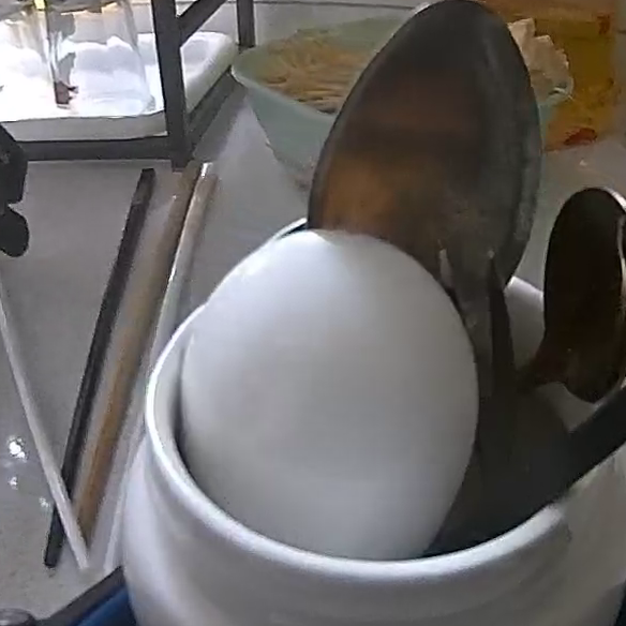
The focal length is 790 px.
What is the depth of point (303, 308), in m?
0.09
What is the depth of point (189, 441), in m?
0.10
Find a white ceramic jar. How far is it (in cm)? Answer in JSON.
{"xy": [359, 616], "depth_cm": 8.1}
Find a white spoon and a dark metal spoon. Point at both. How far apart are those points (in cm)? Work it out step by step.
White spoon: pixel (327, 392), depth ≈ 8.7 cm
Dark metal spoon: pixel (434, 122), depth ≈ 8.8 cm
Gap across the image ≈ 3.4 cm
Depth gap = 8.8 − 8.7 = 0.1 cm
Total distance = √(gap across the image² + depth gap²) = √(3.4² + 0.1²) = 3.4 cm
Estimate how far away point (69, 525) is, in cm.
23.6
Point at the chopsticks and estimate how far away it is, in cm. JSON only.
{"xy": [135, 326], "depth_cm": 31.2}
